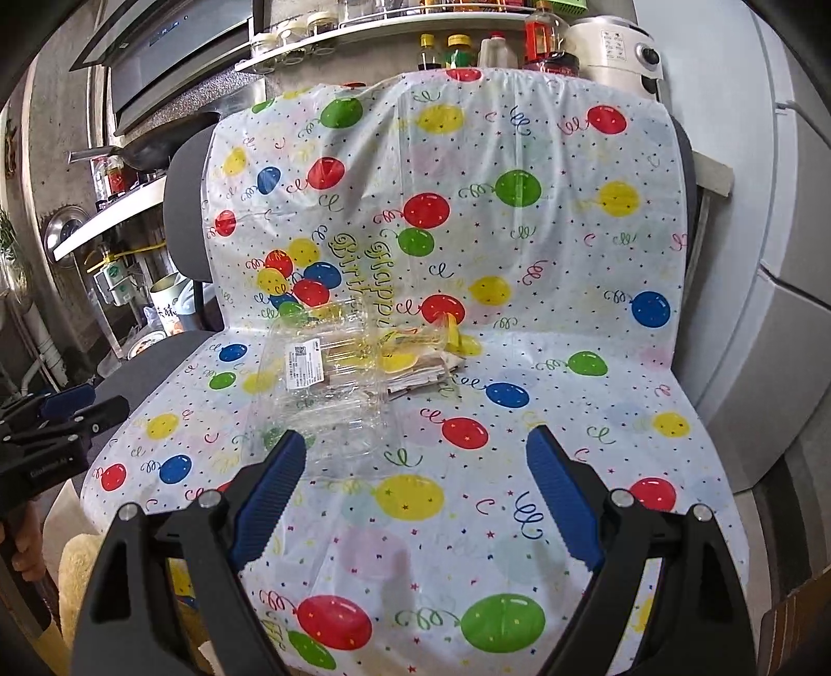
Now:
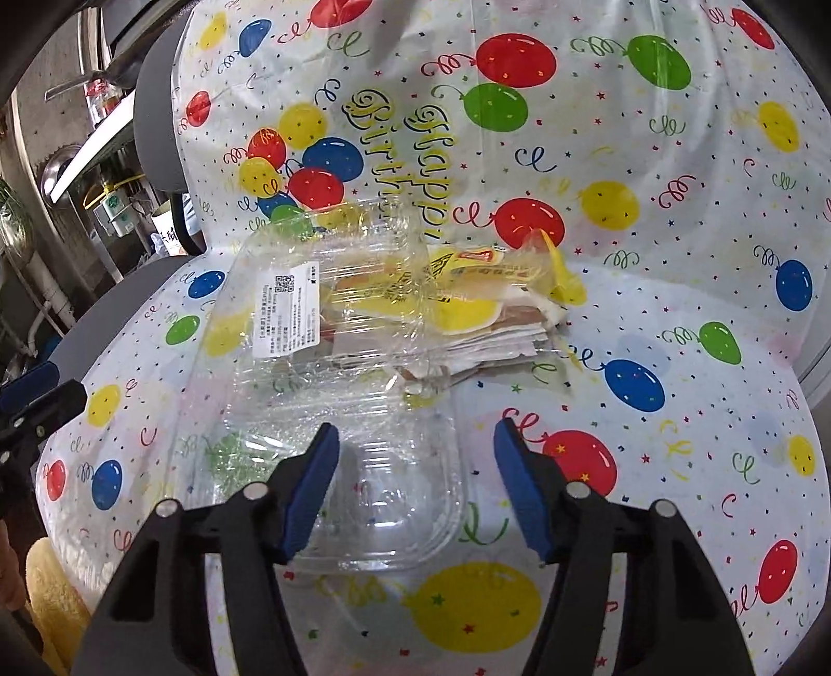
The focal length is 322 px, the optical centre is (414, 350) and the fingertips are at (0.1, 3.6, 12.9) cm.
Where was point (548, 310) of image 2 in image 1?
[449, 359]
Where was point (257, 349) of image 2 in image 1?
[289, 385]
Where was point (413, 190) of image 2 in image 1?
[371, 294]
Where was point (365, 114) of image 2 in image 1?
[342, 248]
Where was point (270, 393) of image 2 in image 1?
[297, 407]
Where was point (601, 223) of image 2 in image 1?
[486, 303]
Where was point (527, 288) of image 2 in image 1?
[437, 348]
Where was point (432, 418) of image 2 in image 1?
[382, 413]
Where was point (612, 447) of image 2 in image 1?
[486, 425]
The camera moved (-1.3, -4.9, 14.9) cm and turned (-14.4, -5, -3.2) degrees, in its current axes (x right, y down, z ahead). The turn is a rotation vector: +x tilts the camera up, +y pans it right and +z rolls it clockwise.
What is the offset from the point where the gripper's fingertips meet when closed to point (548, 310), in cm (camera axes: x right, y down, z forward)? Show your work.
Same point in image 1: (449, 359)
Lens distortion: too large to triangulate
Estimated depth ≈ 18.2 cm
Right of the camera ≈ 8.1 cm
Down from the camera ≈ -2.4 cm
From the fingertips = (right, down, depth) - fingertips = (8.1, -2.4, 18.2) - (0.1, 3.6, 12.9) = (8.0, -6.0, 5.3) cm
Between the fingers? no
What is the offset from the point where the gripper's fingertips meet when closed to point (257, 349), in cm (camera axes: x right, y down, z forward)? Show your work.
Same point in image 1: (289, 385)
Lens distortion: small
Without the rotation = (289, 385) rotated by (14.4, 5, 3.2) degrees = (320, 298)
Disparity in x = 320 - 257 = 63 px
Pixels from centre = 320 - 414 = -94 px
Depth = (focal length × move right - pixels from centre × move ahead) / disparity = (322 × (-1.3) - (-94) × 14.9) / 63 = (-418.6 - (-1400.6)) / 63 = 982 / 63 = 15.6 cm
Right of the camera ≈ -8.4 cm
Down from the camera ≈ -0.1 cm
From the fingertips = (right, down, depth) - fingertips = (-8.4, -0.1, 15.6) - (0.1, 3.6, 12.9) = (-8.5, -3.7, 2.7) cm
Between the fingers? no
